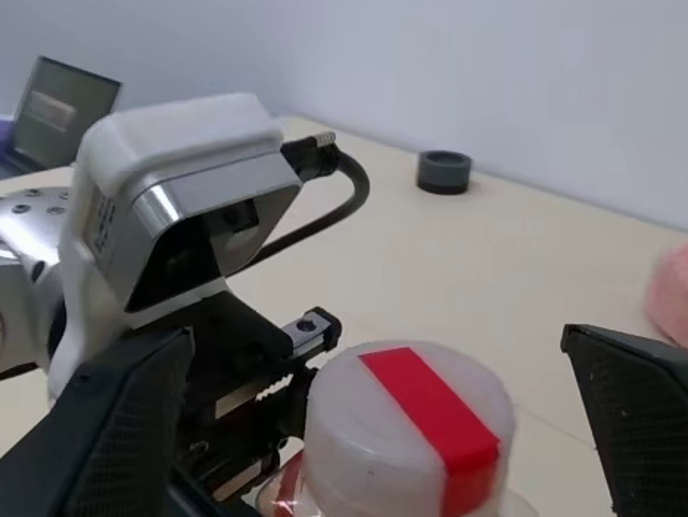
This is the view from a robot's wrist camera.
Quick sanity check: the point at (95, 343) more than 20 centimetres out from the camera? no
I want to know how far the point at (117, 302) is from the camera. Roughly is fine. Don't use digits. fifteen centimetres
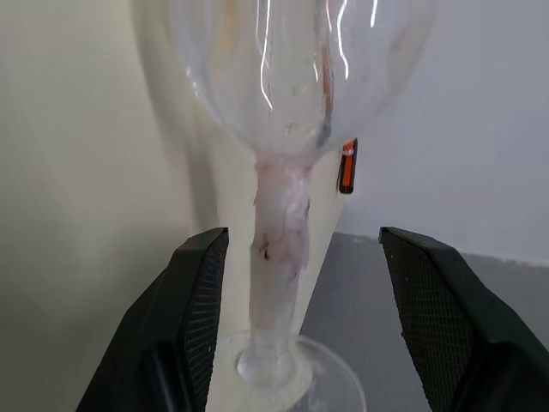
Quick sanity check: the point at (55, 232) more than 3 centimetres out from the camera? yes
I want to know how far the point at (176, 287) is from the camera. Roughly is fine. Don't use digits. seven centimetres
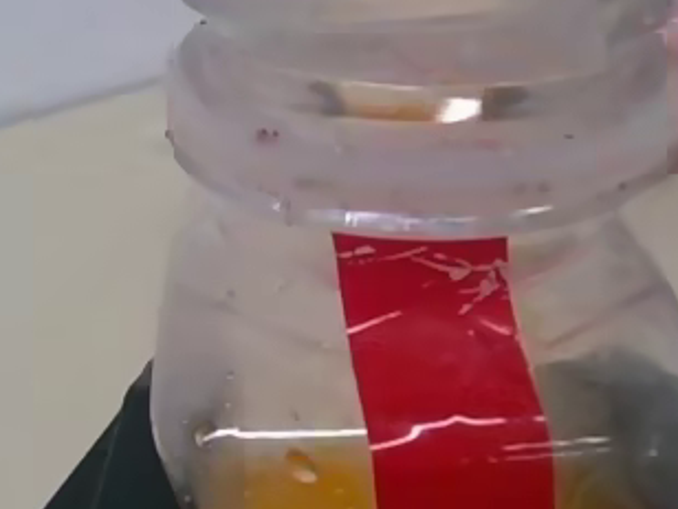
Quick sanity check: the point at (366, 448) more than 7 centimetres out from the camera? no
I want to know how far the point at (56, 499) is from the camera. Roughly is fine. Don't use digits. seven centimetres
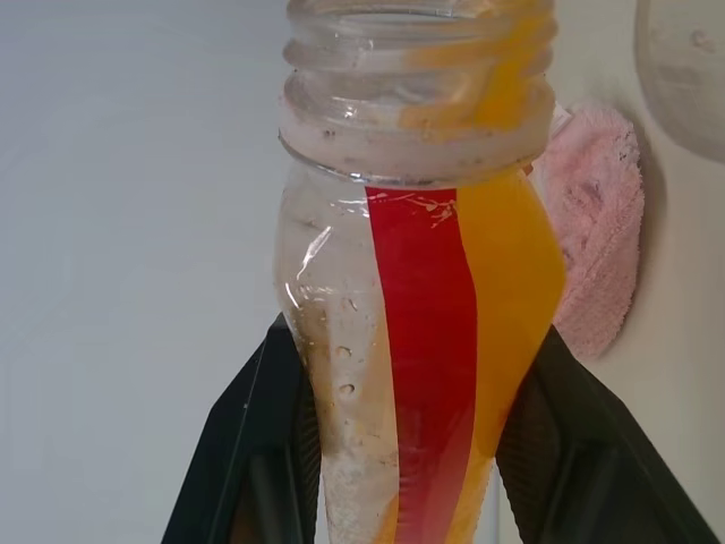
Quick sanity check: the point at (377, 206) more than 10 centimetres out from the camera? no
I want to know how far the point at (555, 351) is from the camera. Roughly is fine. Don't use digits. seven centimetres
